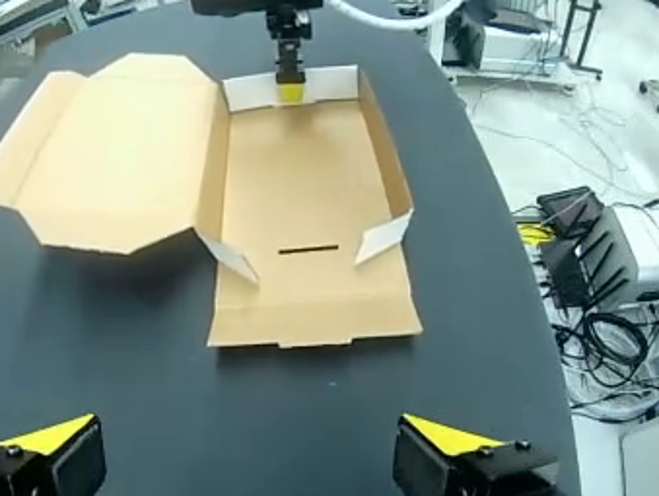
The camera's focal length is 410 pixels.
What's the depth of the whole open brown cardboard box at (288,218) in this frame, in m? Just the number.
0.34
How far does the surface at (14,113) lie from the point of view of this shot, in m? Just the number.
0.51
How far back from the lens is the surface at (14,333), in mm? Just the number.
283
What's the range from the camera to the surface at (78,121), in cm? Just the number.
31
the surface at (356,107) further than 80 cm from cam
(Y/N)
N
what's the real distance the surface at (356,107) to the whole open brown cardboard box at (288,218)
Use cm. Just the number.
16
